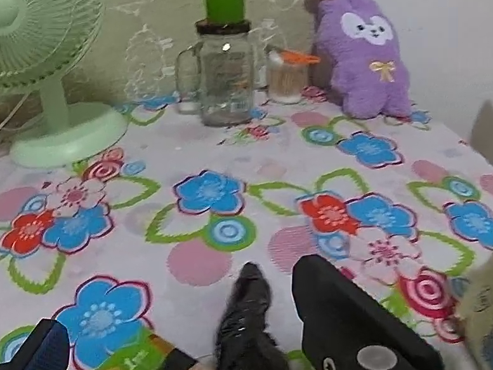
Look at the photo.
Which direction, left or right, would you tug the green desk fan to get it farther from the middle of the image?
Left.
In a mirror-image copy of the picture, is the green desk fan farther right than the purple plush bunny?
Yes.
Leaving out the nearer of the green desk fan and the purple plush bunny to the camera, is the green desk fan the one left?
No.
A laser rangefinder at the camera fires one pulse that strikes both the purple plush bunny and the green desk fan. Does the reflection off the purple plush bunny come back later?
Yes.
